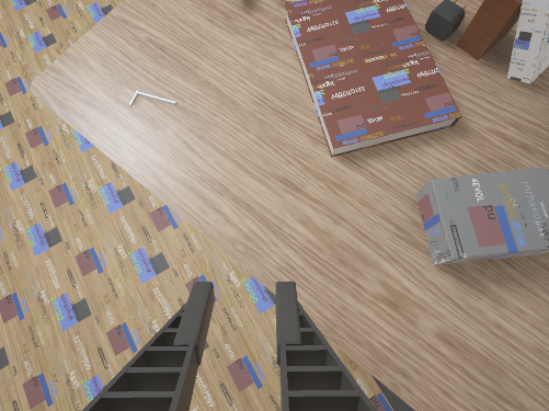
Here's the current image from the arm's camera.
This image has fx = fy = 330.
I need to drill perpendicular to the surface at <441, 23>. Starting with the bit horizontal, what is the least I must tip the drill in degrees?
1°.
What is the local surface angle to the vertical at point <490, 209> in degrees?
90°.
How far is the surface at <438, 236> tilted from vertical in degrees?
0°.
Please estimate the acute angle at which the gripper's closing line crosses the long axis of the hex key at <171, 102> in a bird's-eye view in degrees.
19°.
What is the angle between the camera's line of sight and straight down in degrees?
18°.
